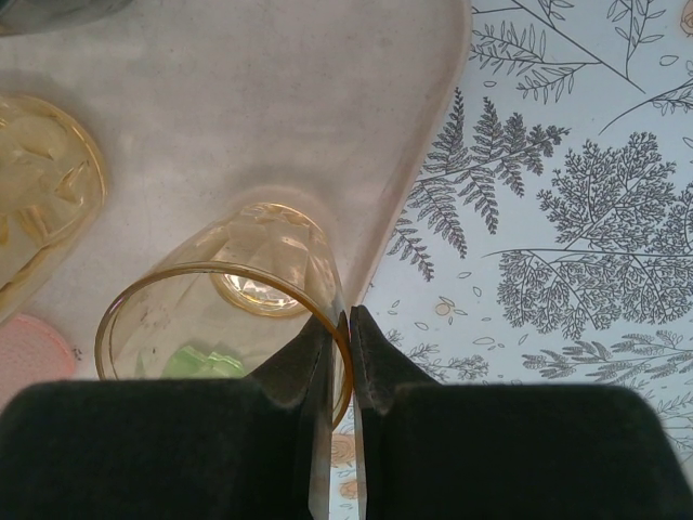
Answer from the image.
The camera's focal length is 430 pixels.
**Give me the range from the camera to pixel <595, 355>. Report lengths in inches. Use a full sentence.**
The distance from the camera to pixel <595, 355> is 9.2 in.

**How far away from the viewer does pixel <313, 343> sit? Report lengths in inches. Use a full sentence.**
Pixel <313, 343> has a depth from the camera of 4.1 in.

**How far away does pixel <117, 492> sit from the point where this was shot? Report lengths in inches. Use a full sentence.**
Along the camera's viewing axis, pixel <117, 492> is 1.2 in out.

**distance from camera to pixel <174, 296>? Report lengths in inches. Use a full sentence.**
The distance between the camera and pixel <174, 296> comes out to 5.9 in.

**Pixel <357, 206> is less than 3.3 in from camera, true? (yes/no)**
no

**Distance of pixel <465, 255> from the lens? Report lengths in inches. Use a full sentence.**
Pixel <465, 255> is at a depth of 8.1 in.

